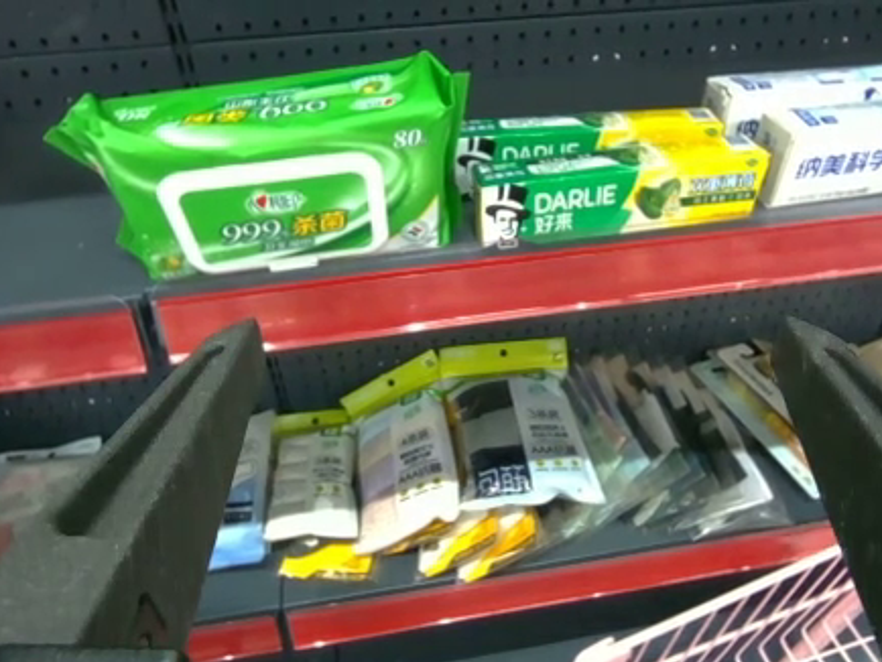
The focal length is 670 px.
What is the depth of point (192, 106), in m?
0.363
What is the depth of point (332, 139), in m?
0.348
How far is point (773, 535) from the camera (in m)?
0.971
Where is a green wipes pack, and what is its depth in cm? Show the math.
Pixel: (277, 173)
Edges: (113, 190), (452, 148)
Apparent span = √((452 - 113)² + (190 - 148)²) = 342 px
Actual span ≈ 18.3 cm
Depth = focal length · actual span / apparent span = 670 · 18.3 / 342 = 35.9 cm
